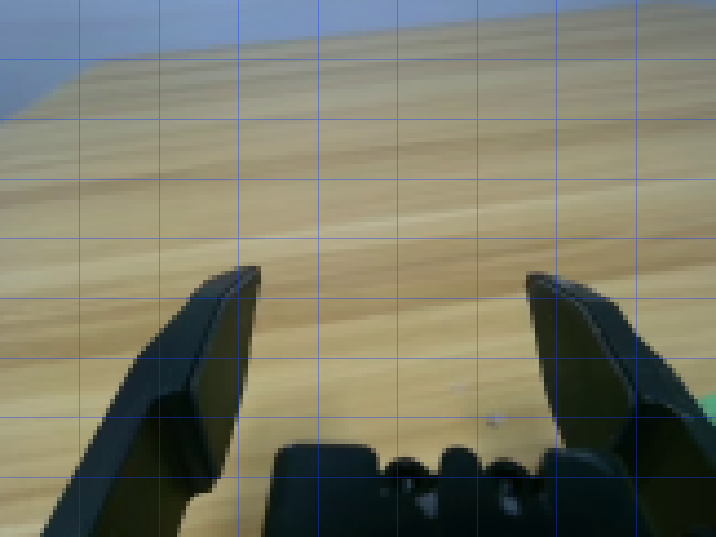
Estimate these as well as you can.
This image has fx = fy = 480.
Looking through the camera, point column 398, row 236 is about 279 millimeters away.
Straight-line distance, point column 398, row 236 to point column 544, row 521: 228 millimeters.
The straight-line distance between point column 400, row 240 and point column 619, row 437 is 203 millimeters.
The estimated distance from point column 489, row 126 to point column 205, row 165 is 255 millimeters.
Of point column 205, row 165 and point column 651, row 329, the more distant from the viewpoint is point column 205, row 165.
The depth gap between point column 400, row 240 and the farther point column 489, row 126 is 155 millimeters.
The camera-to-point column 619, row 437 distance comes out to 78 millimeters.
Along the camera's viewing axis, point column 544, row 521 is 57 millimeters out.
